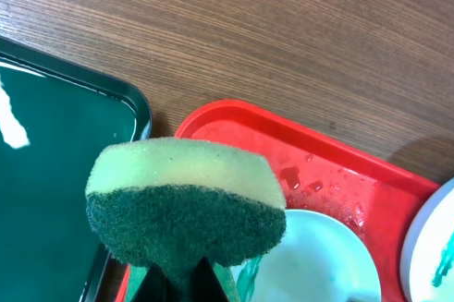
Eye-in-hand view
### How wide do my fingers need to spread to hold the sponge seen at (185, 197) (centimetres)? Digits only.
5.0

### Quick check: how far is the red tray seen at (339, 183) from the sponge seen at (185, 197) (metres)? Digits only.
0.240

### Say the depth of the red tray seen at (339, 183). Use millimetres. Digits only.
271

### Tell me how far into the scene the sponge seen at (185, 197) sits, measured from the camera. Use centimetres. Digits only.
7.7

